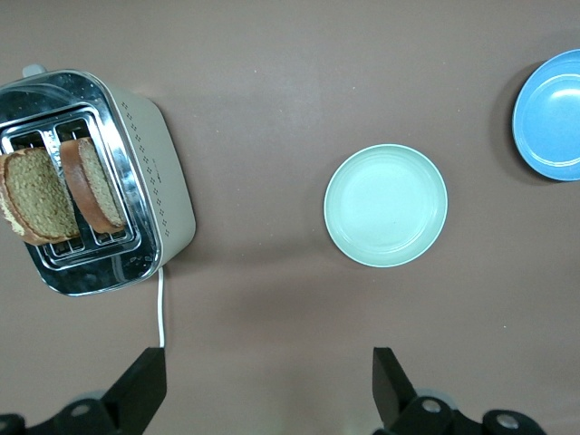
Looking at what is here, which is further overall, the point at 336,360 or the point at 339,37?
the point at 336,360

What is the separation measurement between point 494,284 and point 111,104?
64.4cm

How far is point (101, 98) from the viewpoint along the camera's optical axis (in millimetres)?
377

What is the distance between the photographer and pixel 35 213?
0.370 meters

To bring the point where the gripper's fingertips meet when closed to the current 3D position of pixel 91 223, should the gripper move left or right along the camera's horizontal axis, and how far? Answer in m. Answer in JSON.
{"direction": "left", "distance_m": 0.199}

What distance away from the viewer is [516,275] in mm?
609

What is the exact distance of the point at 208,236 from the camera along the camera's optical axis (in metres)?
0.589

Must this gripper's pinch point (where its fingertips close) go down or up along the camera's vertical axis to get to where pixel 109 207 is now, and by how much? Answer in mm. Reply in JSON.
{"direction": "up", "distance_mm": 77}

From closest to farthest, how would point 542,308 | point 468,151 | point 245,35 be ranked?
point 245,35 < point 468,151 < point 542,308

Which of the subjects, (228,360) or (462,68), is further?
(228,360)

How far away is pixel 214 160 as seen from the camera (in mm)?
568

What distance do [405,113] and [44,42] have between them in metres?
0.571

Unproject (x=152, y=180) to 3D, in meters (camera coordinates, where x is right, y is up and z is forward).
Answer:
(-0.172, 0.050, 0.429)

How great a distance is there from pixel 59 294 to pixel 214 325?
0.272 m

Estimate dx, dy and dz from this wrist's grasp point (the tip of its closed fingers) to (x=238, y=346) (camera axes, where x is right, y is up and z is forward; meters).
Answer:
(-0.086, -0.160, 0.459)

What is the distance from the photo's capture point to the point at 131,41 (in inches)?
21.10

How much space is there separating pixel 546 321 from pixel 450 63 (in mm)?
480

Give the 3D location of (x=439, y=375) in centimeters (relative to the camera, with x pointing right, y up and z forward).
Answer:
(26.9, -28.3, 63.9)

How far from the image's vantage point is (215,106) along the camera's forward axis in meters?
0.554

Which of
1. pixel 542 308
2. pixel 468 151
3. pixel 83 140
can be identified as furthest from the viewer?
pixel 542 308

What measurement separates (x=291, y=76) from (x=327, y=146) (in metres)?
0.122

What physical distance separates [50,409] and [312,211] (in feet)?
1.965

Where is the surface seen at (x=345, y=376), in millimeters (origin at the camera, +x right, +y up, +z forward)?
(96, -282, 636)

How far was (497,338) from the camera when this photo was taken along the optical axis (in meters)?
0.629

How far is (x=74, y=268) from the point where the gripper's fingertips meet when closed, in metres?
0.343

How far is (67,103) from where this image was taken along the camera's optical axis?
1.226 ft

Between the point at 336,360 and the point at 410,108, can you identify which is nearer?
the point at 410,108
